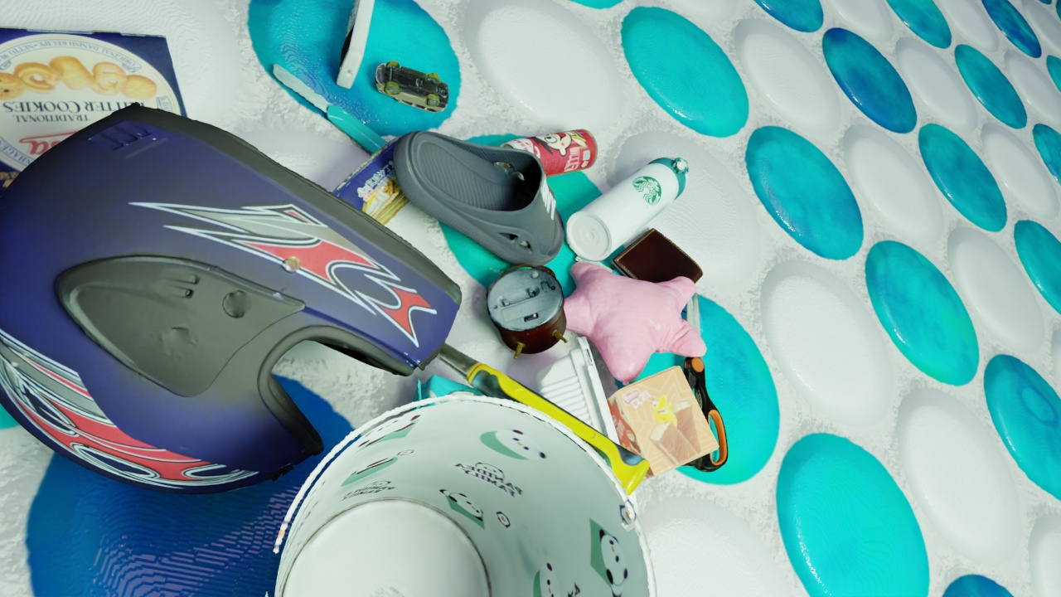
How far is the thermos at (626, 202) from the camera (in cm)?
98.4
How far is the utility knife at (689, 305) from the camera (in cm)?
96.2
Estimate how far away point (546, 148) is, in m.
0.933
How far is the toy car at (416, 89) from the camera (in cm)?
90.9
